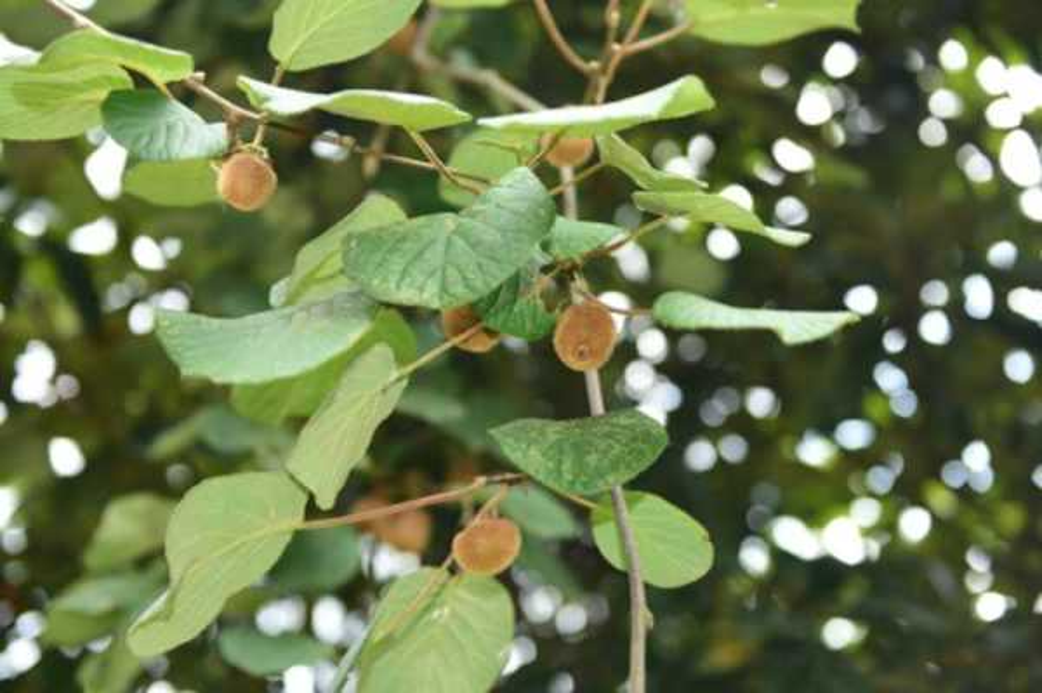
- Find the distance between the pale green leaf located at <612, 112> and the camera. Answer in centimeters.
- 140.6 cm.
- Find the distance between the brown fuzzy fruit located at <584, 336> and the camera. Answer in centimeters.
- 152.4 cm.
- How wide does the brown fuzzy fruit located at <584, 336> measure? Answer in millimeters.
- 35 mm.
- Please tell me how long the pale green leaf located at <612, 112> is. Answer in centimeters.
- 12.5 cm.
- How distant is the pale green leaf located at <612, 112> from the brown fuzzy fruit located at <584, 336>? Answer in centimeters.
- 16.8 cm.
